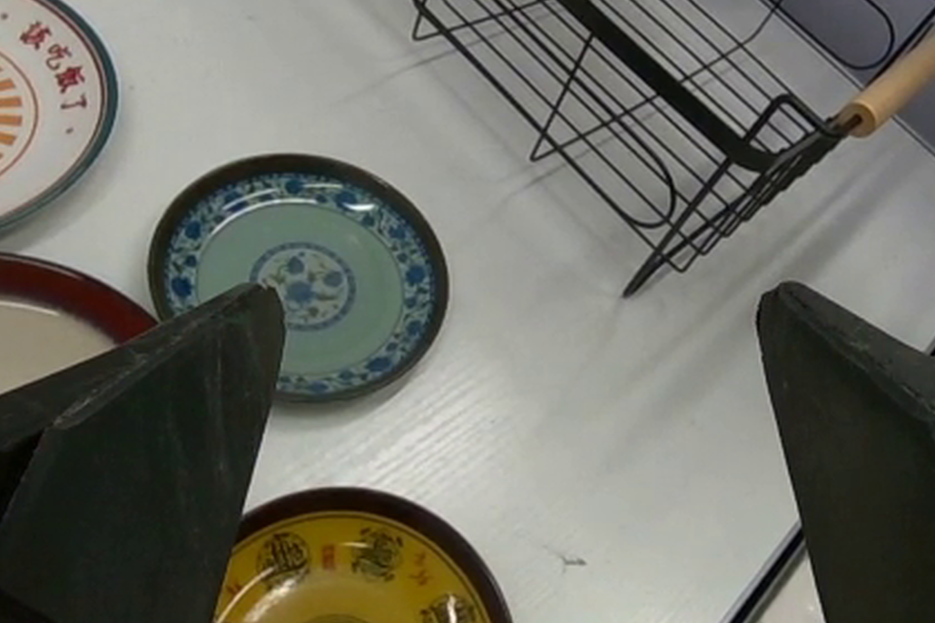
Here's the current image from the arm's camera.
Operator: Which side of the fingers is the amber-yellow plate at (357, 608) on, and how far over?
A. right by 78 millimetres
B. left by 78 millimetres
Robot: B
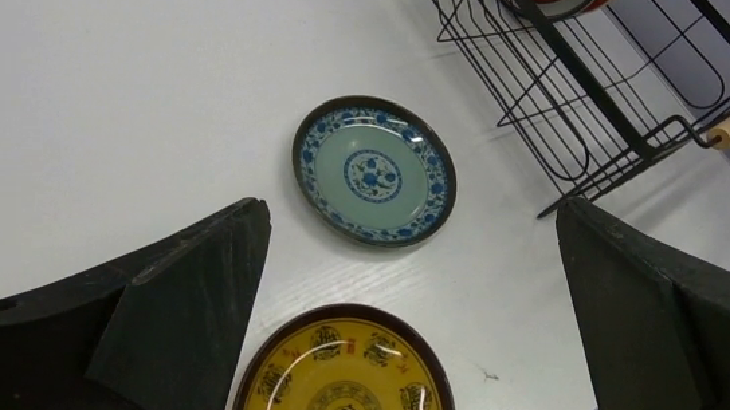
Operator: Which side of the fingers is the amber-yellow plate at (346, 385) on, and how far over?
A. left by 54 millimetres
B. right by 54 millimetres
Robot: A
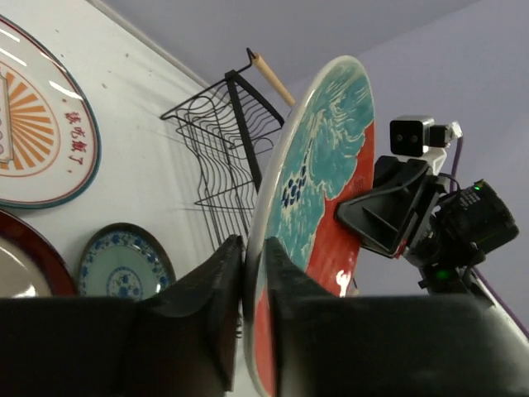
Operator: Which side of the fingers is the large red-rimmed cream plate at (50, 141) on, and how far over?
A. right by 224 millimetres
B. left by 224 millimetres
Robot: B
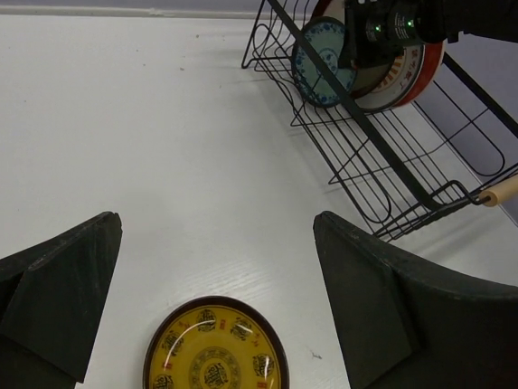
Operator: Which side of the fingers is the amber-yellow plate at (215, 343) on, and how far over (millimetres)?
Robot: Left by 11 millimetres.
